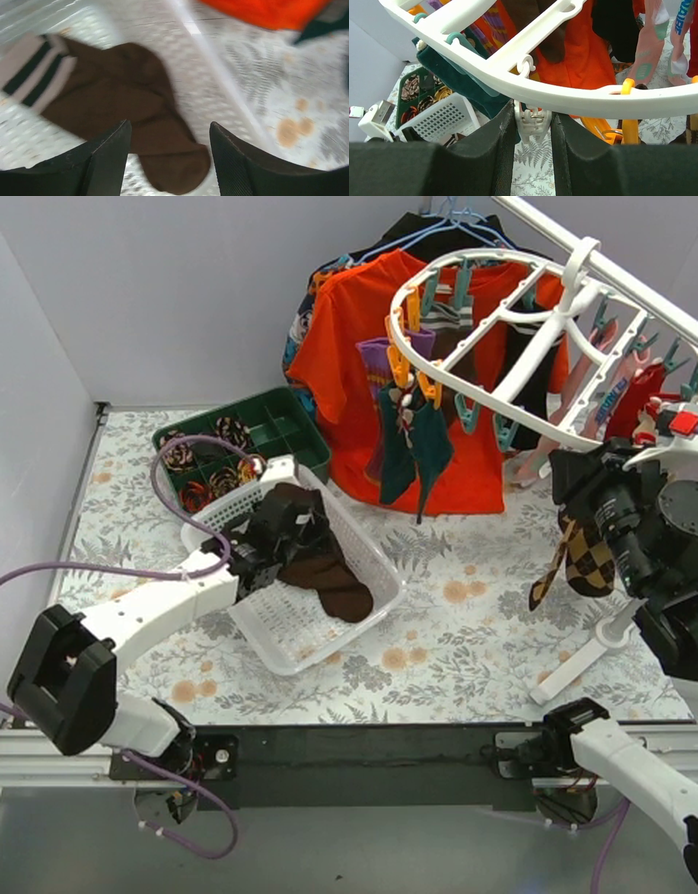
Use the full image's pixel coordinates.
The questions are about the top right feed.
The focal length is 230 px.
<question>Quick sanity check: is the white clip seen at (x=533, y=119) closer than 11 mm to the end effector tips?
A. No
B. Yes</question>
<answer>A</answer>
